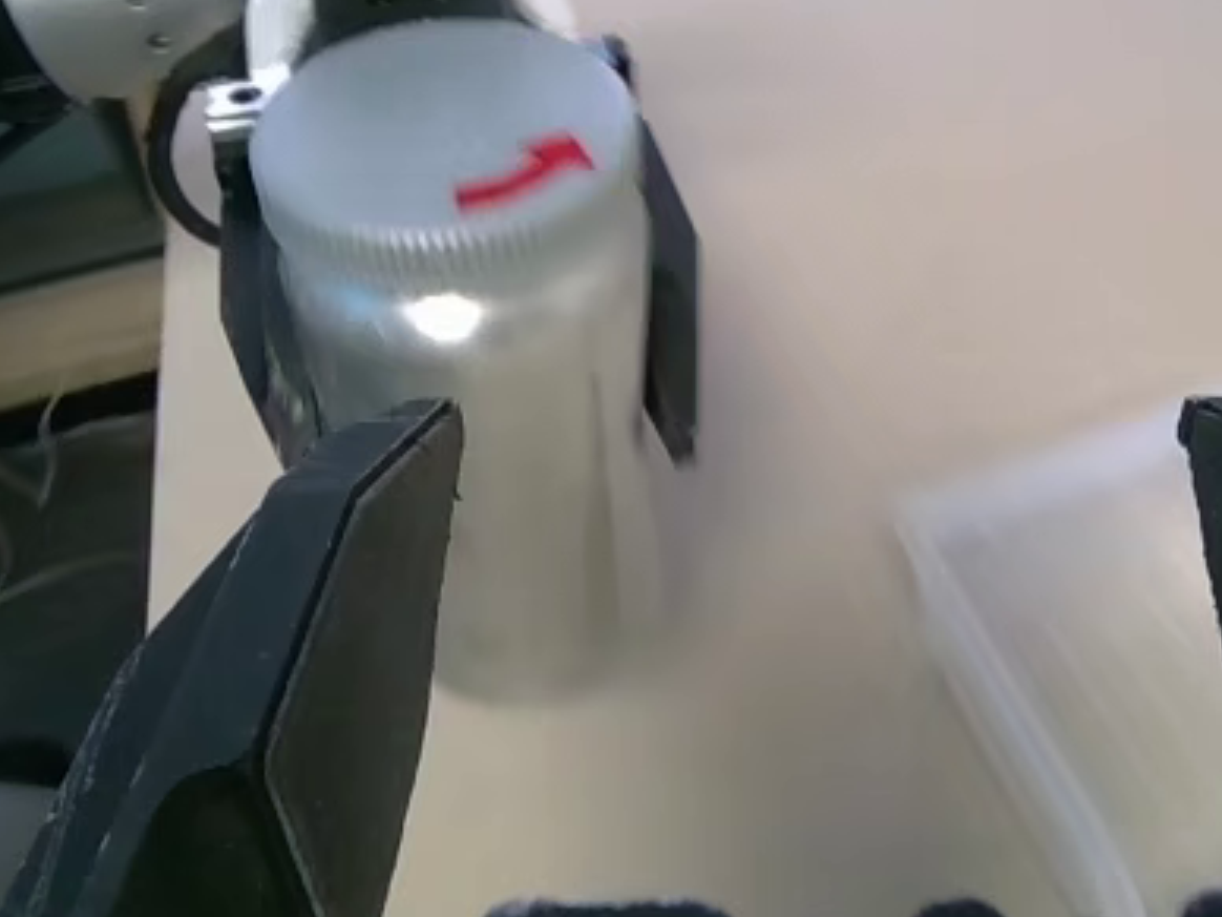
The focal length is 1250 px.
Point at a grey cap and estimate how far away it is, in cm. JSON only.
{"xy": [439, 149], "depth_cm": 16.2}
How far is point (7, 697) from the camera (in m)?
0.96
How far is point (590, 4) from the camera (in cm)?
49.7
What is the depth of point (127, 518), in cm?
107.3
